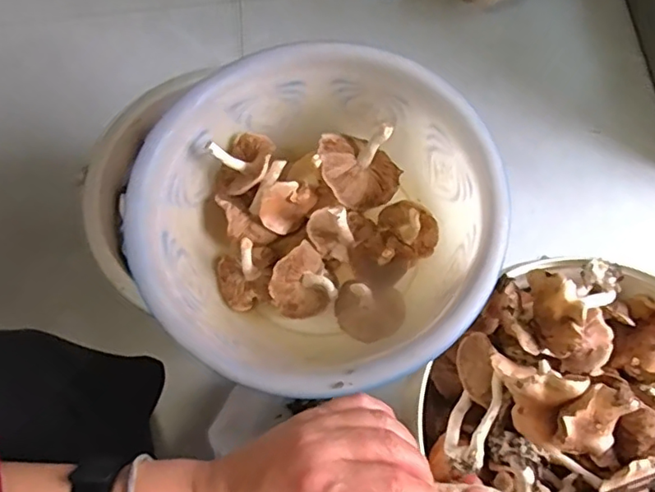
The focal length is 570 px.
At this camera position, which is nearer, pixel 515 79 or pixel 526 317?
pixel 526 317

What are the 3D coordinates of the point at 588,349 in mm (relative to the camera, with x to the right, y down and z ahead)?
(233, 92, 502)

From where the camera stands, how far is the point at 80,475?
12.72 inches

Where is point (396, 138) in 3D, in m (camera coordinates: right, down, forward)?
(0.073, -0.113, 0.601)

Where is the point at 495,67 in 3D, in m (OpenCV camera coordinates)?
(0.295, -0.314, 0.997)

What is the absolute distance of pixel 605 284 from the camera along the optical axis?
0.481 meters

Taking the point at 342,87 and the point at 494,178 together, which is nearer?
the point at 494,178

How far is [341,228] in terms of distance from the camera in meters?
0.563

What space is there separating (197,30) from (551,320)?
0.839 m

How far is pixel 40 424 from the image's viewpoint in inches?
16.59

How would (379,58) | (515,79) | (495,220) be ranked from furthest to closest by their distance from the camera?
(515,79)
(379,58)
(495,220)

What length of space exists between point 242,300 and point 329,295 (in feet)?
0.285

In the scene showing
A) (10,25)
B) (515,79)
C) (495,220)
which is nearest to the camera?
(495,220)

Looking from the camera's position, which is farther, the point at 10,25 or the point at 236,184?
the point at 10,25

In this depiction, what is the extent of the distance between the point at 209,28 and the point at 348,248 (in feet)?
2.125

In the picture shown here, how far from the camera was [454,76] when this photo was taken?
40.34 inches

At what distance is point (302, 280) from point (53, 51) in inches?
34.27

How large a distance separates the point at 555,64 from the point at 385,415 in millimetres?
816

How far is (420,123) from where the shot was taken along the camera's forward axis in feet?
1.875

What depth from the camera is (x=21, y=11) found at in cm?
115.0

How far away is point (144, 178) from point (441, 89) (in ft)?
0.934

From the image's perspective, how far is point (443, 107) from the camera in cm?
54.0

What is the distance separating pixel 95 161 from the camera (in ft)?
2.154
